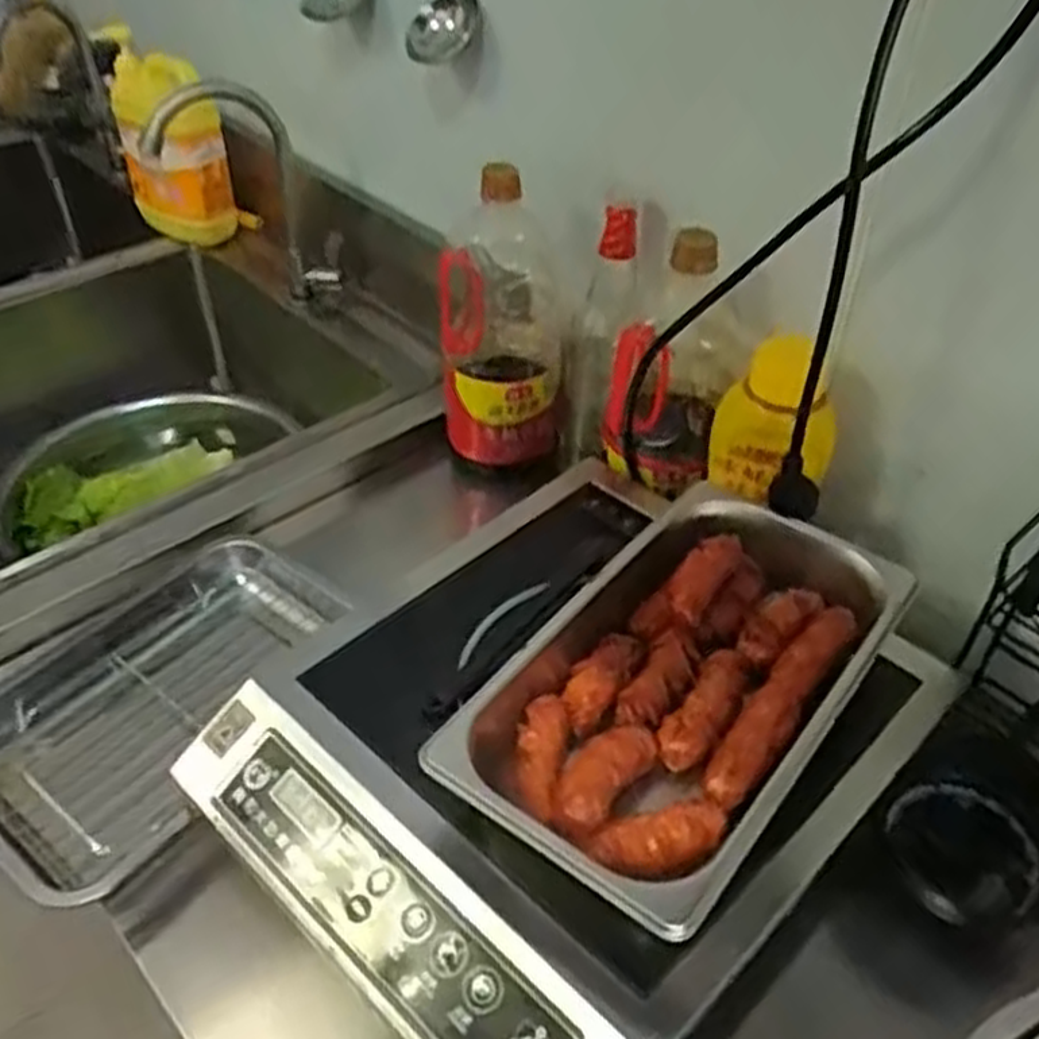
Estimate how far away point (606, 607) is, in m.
0.601
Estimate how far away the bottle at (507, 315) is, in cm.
94.6
